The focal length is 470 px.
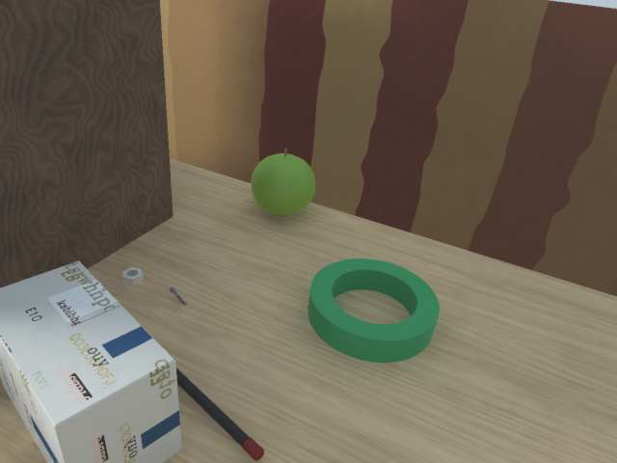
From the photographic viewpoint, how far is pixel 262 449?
0.296 m

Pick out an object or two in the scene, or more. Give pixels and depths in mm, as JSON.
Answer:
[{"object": "pencil", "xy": [221, 418], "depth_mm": 313}, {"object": "box", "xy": [86, 372], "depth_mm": 245}, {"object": "nut", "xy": [132, 276], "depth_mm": 432}]

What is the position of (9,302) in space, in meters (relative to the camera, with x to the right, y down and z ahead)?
(-0.180, 0.043, 0.284)

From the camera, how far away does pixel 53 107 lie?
0.366 m

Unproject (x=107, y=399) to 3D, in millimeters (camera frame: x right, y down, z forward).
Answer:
(-100, 83, 234)

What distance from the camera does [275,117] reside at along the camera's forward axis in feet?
3.137

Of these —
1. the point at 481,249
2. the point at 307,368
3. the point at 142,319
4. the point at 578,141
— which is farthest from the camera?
the point at 481,249

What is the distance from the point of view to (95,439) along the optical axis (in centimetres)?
24.0

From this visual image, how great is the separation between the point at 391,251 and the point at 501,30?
428 mm

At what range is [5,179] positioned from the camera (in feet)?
1.140

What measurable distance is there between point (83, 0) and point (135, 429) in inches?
12.36

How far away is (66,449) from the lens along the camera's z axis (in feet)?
0.747

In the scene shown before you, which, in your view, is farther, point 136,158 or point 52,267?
point 136,158

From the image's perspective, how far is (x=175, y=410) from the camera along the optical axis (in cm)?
27.7

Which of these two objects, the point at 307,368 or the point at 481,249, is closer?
the point at 307,368

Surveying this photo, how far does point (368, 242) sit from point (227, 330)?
0.690 feet

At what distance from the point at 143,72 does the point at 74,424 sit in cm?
32.5

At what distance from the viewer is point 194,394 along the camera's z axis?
328 millimetres
